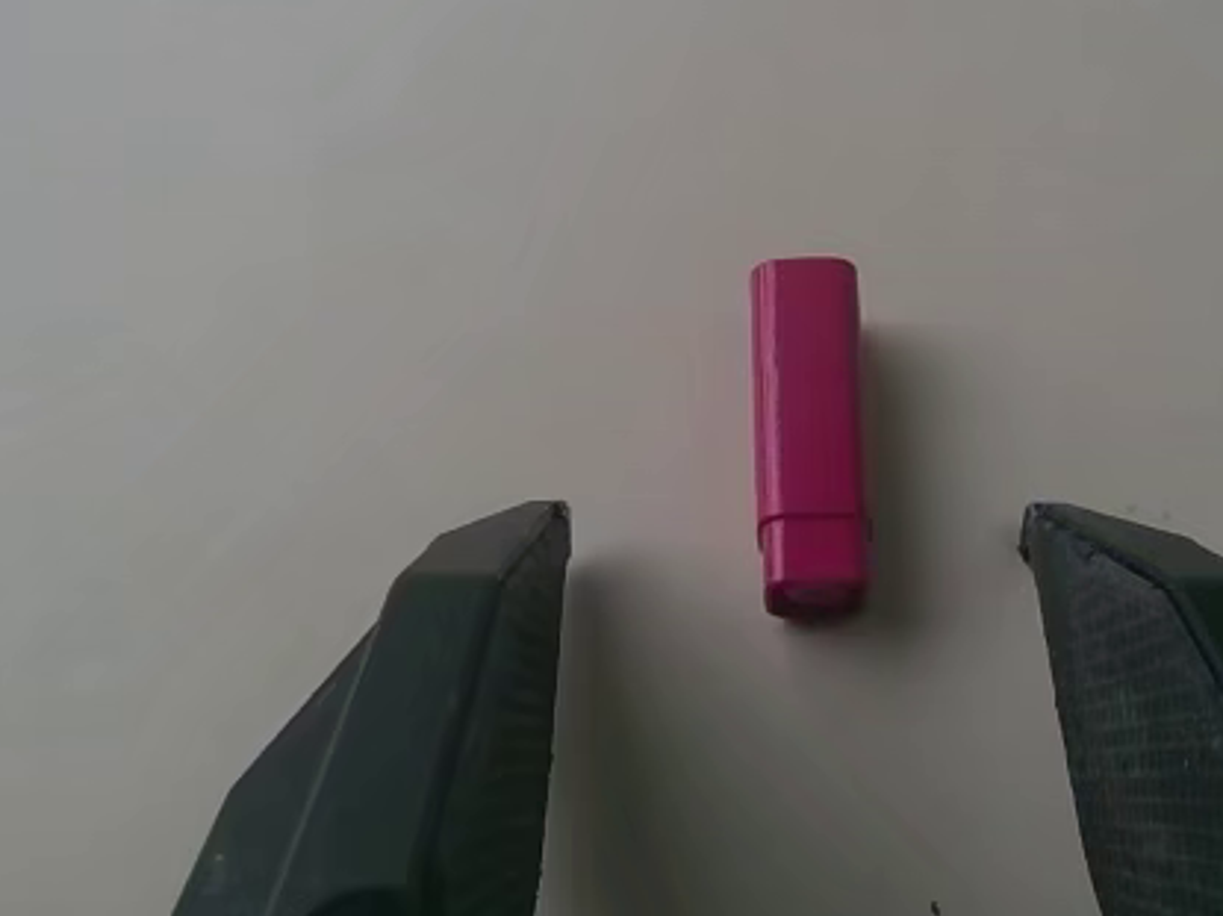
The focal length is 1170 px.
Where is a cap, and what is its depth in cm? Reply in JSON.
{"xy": [808, 434], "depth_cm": 9.8}
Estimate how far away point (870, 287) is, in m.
0.119
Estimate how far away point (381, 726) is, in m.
0.066
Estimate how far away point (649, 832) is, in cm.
9.5
